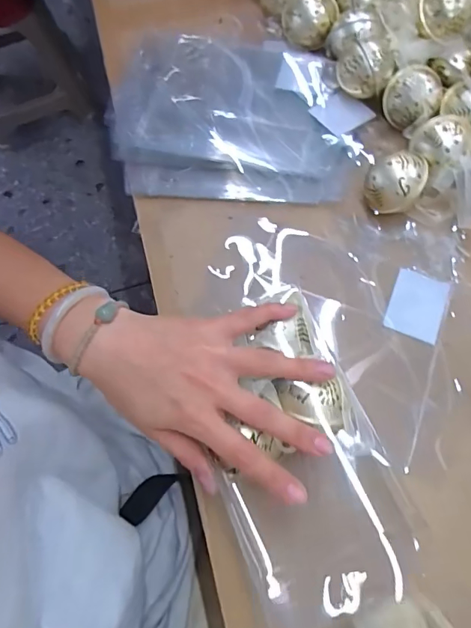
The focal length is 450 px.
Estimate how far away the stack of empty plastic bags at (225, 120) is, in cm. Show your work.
Opposite edges: (110, 105), (372, 117)
True span ≈ 28.2 cm
Span in pixels = √((372 - 110)² + (117 - 105)²) = 262 px
Depth = focal length × true span / span in pixels = 450 × 28.2 / 262 = 48.4 cm
